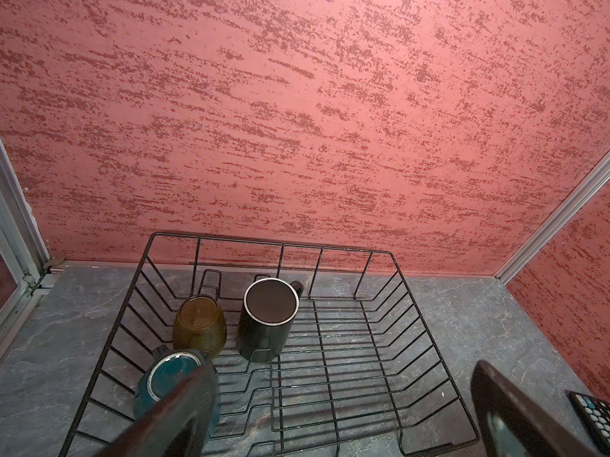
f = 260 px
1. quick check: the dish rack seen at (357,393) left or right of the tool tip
right
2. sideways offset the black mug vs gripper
left 0.103 metres
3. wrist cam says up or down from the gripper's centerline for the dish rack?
down
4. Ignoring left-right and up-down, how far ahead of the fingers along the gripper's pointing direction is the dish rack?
0.219 metres
